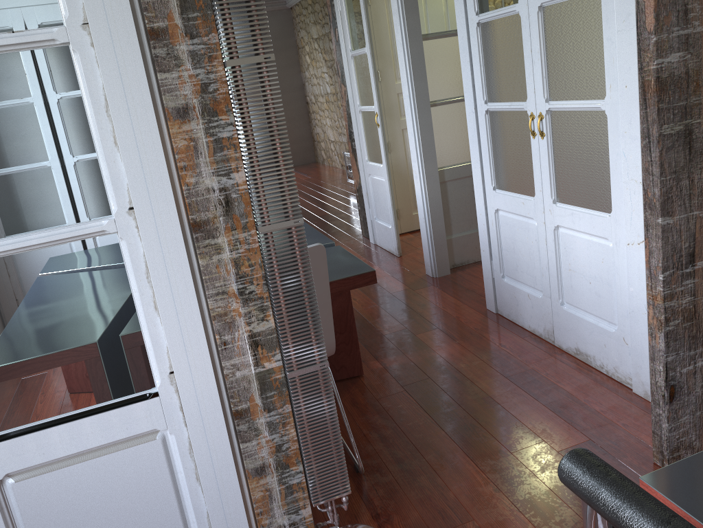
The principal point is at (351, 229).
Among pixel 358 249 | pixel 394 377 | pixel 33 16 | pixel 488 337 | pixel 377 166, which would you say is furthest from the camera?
pixel 358 249

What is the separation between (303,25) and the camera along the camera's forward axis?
1032 centimetres

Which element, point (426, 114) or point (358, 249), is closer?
point (426, 114)

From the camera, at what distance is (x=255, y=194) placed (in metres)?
1.47

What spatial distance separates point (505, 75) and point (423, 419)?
163 cm

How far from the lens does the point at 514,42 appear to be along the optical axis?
278 centimetres

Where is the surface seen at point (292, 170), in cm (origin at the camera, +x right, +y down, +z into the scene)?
(-15, -15, 149)

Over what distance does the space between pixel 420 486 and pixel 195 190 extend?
1.36 metres

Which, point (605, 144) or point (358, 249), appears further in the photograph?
point (358, 249)

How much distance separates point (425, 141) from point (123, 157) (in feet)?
9.26

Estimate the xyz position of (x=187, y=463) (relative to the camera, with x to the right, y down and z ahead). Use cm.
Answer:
(-43, 61, 159)

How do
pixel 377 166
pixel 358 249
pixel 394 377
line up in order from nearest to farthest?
pixel 394 377, pixel 377 166, pixel 358 249

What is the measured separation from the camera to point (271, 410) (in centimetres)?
161

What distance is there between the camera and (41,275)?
4.61ft

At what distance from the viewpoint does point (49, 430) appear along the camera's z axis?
4.79 ft

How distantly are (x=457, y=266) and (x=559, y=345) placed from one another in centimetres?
147

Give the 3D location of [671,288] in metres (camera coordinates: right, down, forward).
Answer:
(0.98, 0.18, 1.87)

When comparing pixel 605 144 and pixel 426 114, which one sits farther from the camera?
pixel 426 114

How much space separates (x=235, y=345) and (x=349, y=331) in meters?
1.42

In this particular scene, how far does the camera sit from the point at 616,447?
85.8 inches

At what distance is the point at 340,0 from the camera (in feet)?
15.6

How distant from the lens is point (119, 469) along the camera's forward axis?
1.54 meters

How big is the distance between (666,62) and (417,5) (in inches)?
92.5
